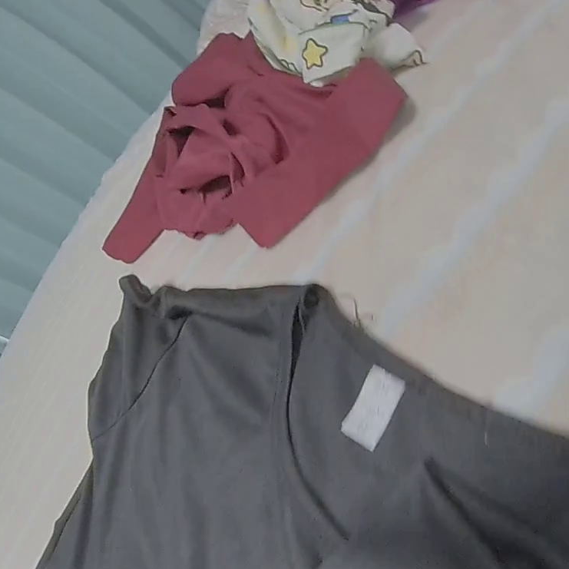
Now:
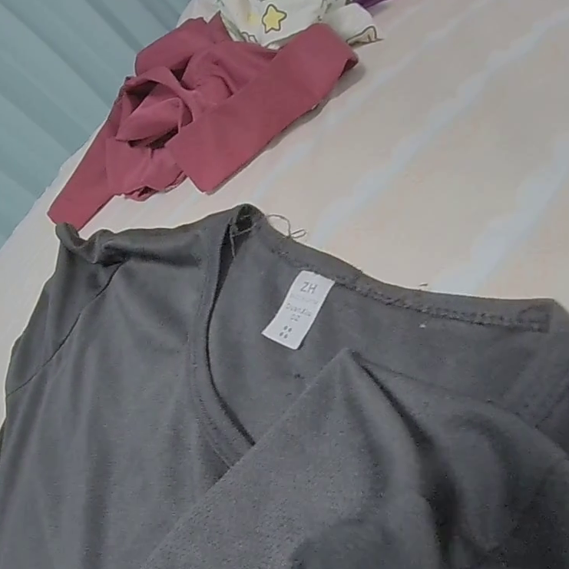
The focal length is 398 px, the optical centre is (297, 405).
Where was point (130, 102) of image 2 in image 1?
[174, 143]
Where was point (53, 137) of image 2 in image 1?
[89, 141]
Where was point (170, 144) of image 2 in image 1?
[222, 193]
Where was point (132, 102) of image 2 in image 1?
[176, 143]
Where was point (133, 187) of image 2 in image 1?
[187, 228]
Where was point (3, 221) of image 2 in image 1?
[40, 223]
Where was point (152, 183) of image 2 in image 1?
[207, 227]
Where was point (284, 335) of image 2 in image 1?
[361, 433]
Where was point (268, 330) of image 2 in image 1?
[346, 425]
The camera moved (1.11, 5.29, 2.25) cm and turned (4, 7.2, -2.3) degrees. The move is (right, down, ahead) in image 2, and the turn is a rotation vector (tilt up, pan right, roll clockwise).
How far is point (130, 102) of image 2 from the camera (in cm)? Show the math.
In image 1: (174, 143)
Lens distortion: too large to triangulate
Depth by eye: about 30.0 cm
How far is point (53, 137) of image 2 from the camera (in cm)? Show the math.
In image 1: (89, 141)
Lens distortion: too large to triangulate
Depth by eye: about 108.8 cm
